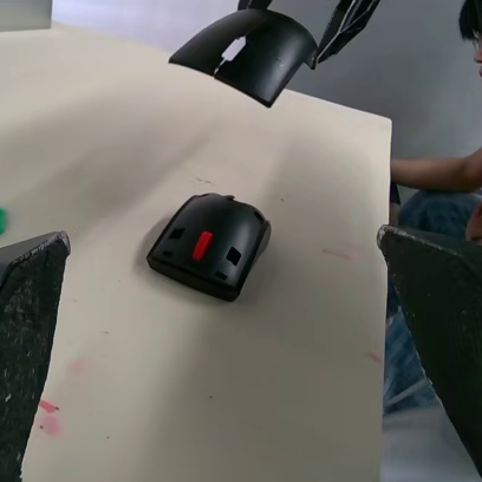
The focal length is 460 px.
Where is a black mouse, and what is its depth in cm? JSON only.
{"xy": [210, 245], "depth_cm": 26.5}
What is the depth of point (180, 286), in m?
0.26
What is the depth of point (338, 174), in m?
0.47
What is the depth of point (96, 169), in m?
0.38
